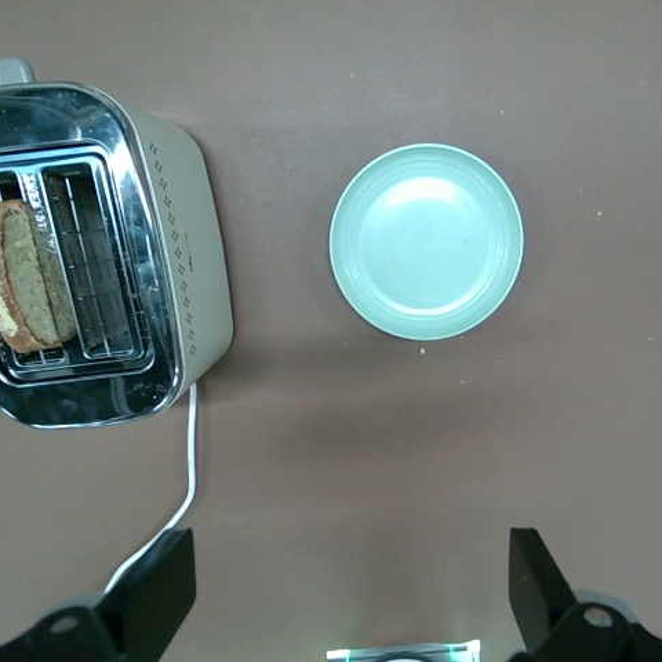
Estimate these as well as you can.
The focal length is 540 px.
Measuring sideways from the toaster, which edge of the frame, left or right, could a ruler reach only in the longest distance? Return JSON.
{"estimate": "right"}
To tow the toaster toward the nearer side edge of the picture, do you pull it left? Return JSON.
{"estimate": "yes"}
